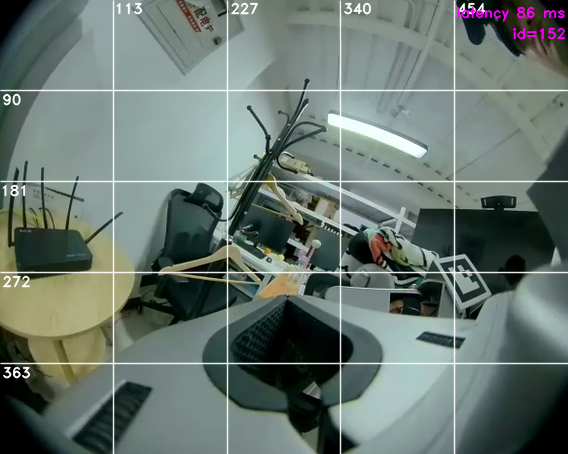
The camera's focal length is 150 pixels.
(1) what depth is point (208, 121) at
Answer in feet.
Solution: 2.6
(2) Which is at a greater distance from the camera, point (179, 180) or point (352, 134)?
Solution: point (352, 134)
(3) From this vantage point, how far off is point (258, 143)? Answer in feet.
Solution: 5.0
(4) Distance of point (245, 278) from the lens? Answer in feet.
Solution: 6.6
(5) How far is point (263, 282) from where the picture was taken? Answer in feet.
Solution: 3.9
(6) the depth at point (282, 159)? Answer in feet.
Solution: 6.1
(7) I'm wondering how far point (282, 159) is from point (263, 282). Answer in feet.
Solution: 5.1
